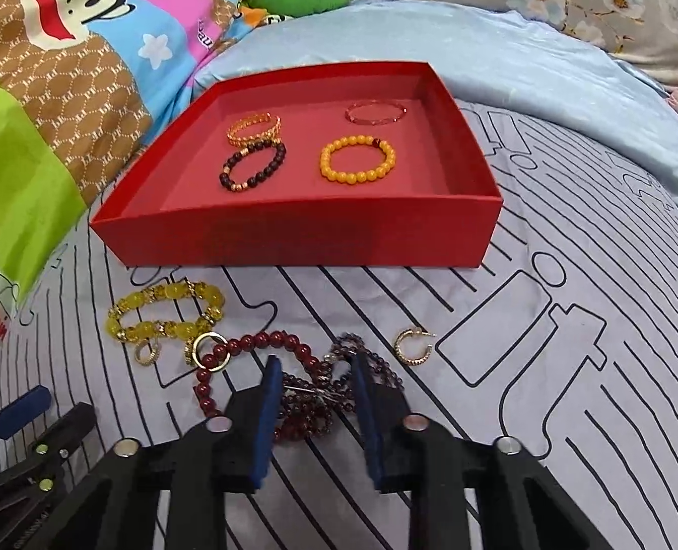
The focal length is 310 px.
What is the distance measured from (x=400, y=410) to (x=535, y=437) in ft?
0.28

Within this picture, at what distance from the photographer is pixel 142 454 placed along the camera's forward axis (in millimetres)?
58

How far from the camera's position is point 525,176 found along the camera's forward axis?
0.21m

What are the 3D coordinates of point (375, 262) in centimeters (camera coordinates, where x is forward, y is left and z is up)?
(16.7, -2.0, 0.7)

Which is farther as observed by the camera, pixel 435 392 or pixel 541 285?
pixel 541 285

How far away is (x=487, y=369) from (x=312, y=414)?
0.08 meters

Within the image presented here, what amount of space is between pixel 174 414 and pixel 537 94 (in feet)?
1.46

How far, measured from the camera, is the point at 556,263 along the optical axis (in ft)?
0.53

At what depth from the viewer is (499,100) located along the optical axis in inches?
10.96

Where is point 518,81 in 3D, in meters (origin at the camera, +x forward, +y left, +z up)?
(0.278, -0.222, 0.235)

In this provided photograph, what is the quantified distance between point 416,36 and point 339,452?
1.846 ft

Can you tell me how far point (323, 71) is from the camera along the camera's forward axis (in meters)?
0.28

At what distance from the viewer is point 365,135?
10.19 inches

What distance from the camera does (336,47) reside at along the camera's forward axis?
1.179ft

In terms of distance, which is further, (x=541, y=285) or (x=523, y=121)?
(x=523, y=121)

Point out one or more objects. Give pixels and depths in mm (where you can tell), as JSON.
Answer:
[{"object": "purple bead strand", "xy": [382, 365]}, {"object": "dark red bead bracelet", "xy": [261, 342]}, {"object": "red box", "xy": [295, 247], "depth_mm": 161}, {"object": "light blue sheet", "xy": [542, 76], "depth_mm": 299}, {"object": "yellow bead bracelet", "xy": [164, 314]}, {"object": "gold ring", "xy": [210, 351]}]

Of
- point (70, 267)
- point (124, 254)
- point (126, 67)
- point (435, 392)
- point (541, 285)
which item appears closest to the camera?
point (435, 392)

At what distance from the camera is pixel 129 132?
298 mm
